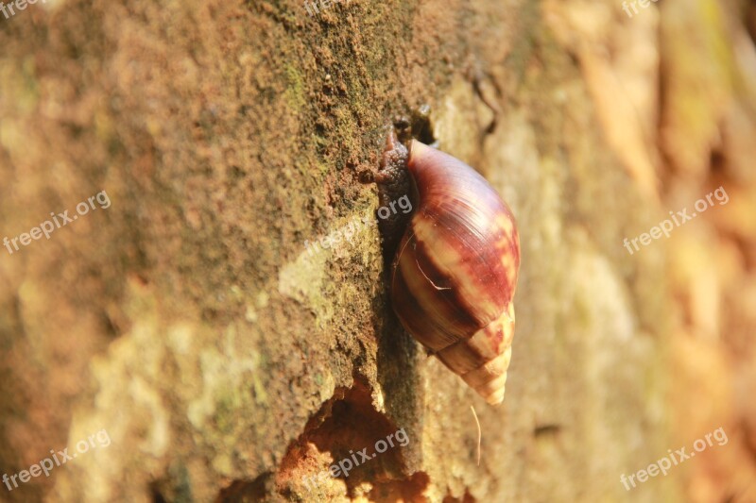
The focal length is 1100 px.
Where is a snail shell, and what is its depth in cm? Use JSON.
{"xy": [455, 265], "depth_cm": 25.1}
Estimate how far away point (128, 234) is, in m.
0.225
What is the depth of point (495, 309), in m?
0.255
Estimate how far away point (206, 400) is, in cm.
23.5
